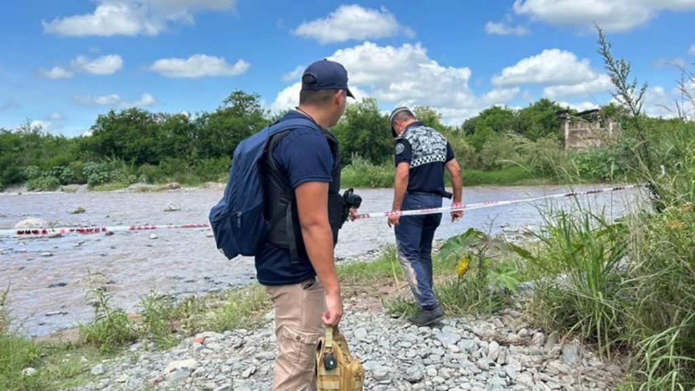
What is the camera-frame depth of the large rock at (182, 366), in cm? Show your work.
Edge pixels: (163, 370), (197, 365)
Physical size parallel to the image plane ~ 26.3 cm
Size in pixels = sqrt((197 - 163)**2 + (370 - 365)**2) = 34 px
Focal length ~ 530 px
Distance from the camera = focal length * physical size / size in pixels = 530 * 26.3 / 34 = 410.0 cm
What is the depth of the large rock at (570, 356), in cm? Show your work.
Edge pixels: (570, 344), (570, 366)
Physical size parallel to the image plane ~ 14.7 cm
Size in pixels = 366 - 344 = 22 px
Distance from the camera = focal length * physical size / size in pixels = 530 * 14.7 / 22 = 354.1 cm
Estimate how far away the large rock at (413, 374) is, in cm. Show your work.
Edge pixels: (403, 374), (424, 374)
Physical size parallel to the image plane ~ 13.9 cm
Size in pixels = 424 - 403 = 21 px
Distance from the camera = focal length * physical size / size in pixels = 530 * 13.9 / 21 = 350.8 cm
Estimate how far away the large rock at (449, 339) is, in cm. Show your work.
Edge pixels: (436, 338), (460, 336)
Physical size parallel to the image plane ~ 18.0 cm
Size in pixels = sqrt((460 - 436)**2 + (338 - 336)**2) = 24 px
Distance from the camera = focal length * physical size / size in pixels = 530 * 18.0 / 24 = 397.5 cm
